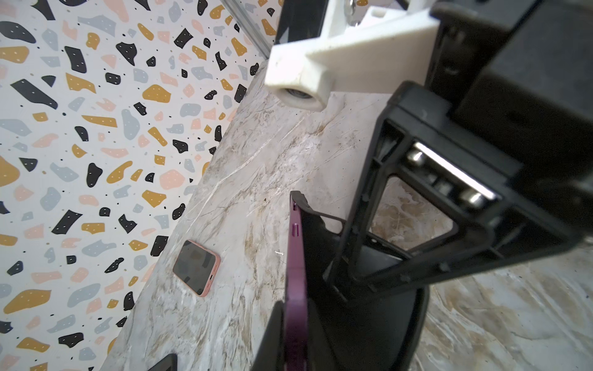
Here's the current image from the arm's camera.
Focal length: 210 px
Operator: Need the closer of the point at [427, 330] and the point at [408, 170] to the camera.
Robot: the point at [408, 170]
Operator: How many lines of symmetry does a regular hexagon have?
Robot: A regular hexagon has six lines of symmetry.
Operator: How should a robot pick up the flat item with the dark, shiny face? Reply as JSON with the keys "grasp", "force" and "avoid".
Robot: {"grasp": "by its opposite side edges", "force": "gentle", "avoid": "pressing on or scratching the screen"}
Operator: Which lies at a shorter distance from the camera: the point at [60, 356] or the point at [313, 349]?
Robot: the point at [313, 349]
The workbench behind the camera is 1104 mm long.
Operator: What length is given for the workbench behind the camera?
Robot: 1104 mm
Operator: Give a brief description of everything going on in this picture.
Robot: A black gripper with a white part reaches in from the right over a pale, veined surface, with a slim purple item near its fingers. A small flat device with a dark screen and a reddish-pink edge lies farther away. Beside the surface is a white area speckled with orange, black, pink and grey chips.
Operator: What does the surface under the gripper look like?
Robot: It is a pale, marble-patterned surface with grey and brownish veins.
